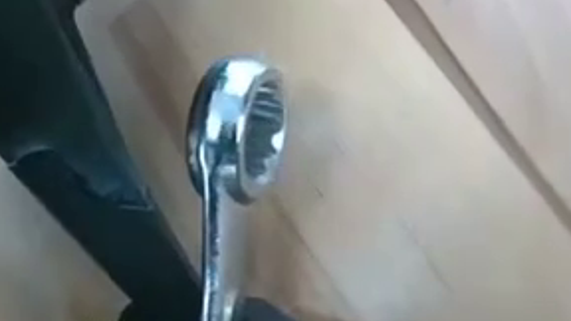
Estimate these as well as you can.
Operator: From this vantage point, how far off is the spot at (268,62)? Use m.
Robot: Approximately 0.102 m
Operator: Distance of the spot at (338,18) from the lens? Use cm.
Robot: Approximately 10.0 cm
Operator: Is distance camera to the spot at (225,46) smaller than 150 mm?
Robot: Yes
